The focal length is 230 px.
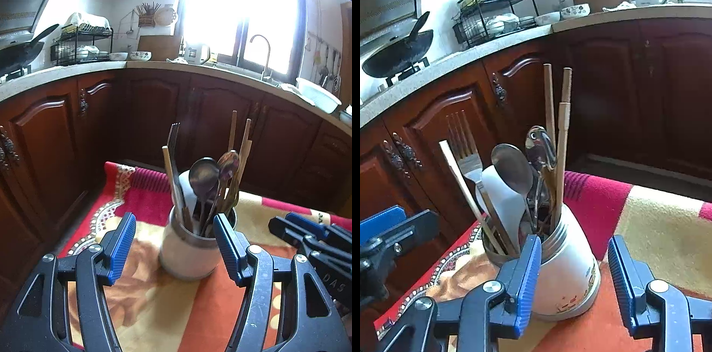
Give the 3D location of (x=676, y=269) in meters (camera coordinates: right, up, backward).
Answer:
(0.155, -0.107, -0.216)

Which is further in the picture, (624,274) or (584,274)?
(584,274)

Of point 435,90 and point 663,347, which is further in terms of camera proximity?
point 435,90

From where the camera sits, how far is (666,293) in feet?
0.216

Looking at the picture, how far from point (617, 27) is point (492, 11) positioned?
35.26 inches

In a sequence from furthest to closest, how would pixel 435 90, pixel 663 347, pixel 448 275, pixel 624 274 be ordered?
1. pixel 435 90
2. pixel 448 275
3. pixel 624 274
4. pixel 663 347

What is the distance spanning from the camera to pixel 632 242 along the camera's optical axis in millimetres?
260

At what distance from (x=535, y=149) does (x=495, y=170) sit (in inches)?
2.18

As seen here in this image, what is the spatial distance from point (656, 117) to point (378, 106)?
995mm

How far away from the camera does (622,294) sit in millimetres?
78

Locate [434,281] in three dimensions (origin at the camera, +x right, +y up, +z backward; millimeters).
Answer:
(-180, -176, -349)

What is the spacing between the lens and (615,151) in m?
1.137

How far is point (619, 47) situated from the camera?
772mm

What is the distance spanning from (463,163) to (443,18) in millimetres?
1294

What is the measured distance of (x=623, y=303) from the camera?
7.6 cm

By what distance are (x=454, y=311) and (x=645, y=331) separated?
0.218 feet

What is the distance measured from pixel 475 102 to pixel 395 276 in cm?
68.5

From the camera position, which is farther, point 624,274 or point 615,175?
point 615,175

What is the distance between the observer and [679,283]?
20.7 cm

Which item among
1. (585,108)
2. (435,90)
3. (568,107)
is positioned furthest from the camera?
(585,108)

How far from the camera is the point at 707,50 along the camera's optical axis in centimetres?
53.9

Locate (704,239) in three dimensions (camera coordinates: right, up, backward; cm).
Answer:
(18.5, -7.2, -20.5)

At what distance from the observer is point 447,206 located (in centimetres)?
79.3
